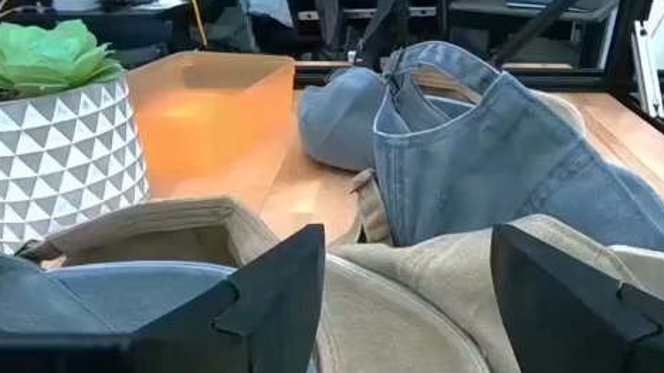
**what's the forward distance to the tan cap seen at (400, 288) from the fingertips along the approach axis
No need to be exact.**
About 8 centimetres, forward only.

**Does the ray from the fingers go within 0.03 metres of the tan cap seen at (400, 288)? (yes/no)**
No.

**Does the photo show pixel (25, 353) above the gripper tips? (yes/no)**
No.

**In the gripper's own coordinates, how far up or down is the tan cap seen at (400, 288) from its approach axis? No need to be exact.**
The gripper should go 7 centimetres down.

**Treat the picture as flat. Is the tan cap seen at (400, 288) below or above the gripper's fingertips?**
The tan cap seen at (400, 288) appears below the gripper's fingertips in the picture.

